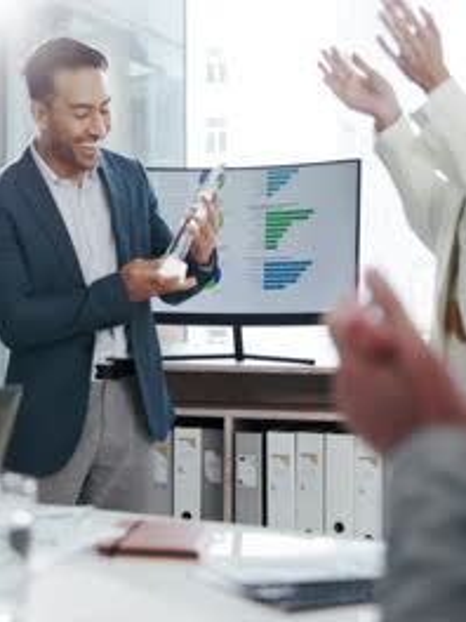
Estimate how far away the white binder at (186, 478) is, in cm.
320.1
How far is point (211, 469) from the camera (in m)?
3.22
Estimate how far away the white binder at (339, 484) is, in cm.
304.9
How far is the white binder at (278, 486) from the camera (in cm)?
309.8
